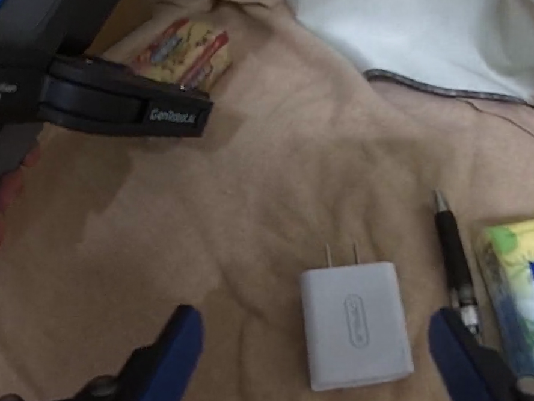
Give your best guess for how wide the white charger plug is. Use millimetres. Just the number.
Answer: 37
Which is more close to camera, the black pen or the white charger plug?
Answer: white charger plug
What is the direct line distance between the white charger plug at x=356, y=332 and the black pen at x=456, y=265 in millimetres? Just the number.
Answer: 57
